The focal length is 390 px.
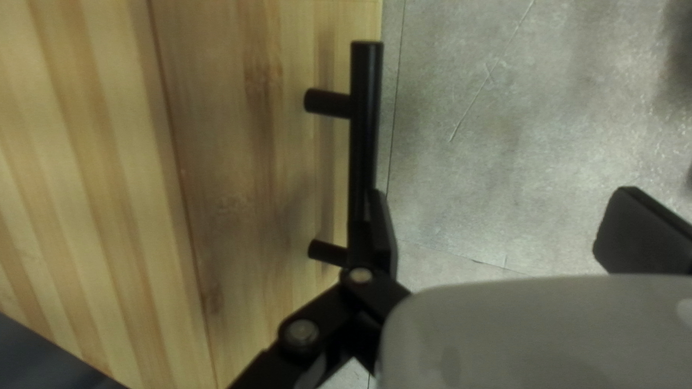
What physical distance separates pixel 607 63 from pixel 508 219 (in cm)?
9.5

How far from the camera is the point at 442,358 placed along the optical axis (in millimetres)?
69

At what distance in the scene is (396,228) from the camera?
273mm

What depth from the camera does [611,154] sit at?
0.646ft

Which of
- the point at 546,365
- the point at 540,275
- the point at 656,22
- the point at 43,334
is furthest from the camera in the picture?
the point at 540,275

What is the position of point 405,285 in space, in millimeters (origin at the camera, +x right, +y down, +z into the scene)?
(46, 65, 288)

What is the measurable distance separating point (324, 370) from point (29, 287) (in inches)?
6.34

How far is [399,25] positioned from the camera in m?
0.219

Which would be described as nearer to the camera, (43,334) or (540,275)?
(43,334)

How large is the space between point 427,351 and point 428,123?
182mm

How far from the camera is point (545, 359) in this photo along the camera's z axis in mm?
66

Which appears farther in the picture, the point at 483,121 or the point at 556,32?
the point at 483,121

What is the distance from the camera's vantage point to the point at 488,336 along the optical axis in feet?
0.233

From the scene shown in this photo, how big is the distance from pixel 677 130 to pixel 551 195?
0.062m

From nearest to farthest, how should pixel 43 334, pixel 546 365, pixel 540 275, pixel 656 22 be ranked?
pixel 546 365
pixel 656 22
pixel 43 334
pixel 540 275

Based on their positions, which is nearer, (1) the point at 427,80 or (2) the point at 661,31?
(2) the point at 661,31

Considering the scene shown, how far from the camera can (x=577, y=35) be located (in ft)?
0.603

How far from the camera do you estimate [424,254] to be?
271mm

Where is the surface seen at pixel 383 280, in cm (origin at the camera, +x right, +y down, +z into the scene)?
(1.1, 2.3, 10.5)

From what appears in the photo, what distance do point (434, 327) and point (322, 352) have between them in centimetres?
3.6

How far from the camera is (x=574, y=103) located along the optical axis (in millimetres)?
195

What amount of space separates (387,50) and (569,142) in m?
0.112

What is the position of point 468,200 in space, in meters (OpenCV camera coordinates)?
(0.077, 0.002, 0.241)
